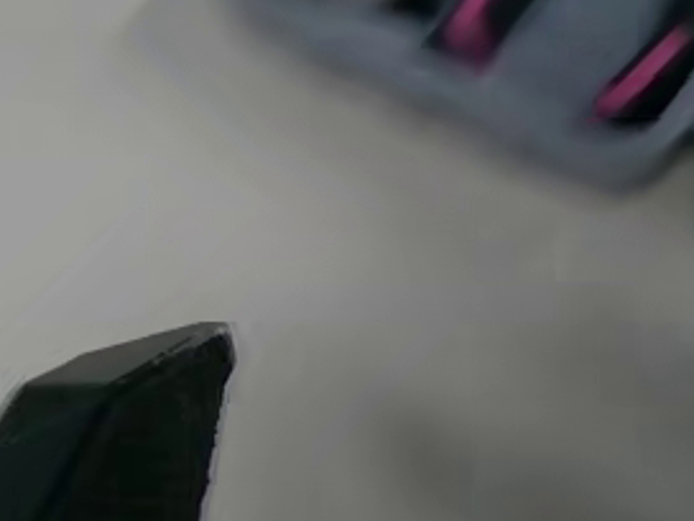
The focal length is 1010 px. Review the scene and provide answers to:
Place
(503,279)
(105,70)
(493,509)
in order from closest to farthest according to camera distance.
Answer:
(493,509)
(503,279)
(105,70)

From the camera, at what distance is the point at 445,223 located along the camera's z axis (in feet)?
0.680

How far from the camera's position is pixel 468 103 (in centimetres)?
21.4

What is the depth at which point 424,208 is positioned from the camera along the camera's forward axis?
21.0 cm

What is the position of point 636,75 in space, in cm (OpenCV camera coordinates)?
(6.2, -4.0, 21.2)

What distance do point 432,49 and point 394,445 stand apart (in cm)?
9.4

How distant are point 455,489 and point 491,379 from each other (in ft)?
0.077

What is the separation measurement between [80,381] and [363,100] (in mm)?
157

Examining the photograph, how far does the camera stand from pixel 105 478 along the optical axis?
0.238 ft

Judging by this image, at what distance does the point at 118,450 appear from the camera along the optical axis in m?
0.075

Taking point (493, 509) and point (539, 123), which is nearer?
point (493, 509)

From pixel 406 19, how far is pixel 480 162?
0.137 feet

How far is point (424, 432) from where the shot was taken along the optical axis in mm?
179

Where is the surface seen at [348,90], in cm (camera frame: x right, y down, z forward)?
(0.1, -3.8, 22.8)

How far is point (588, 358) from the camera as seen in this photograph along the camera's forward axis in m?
0.187

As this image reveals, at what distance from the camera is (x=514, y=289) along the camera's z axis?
0.197m

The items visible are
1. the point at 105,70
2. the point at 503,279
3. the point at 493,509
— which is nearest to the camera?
the point at 493,509

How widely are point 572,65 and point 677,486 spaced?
10.0 centimetres

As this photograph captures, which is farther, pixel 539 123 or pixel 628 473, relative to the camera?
pixel 539 123

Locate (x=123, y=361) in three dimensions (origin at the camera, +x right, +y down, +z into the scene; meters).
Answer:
(-0.018, 0.008, 0.086)

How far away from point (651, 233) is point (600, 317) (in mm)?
24

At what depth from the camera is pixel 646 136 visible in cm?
20.4
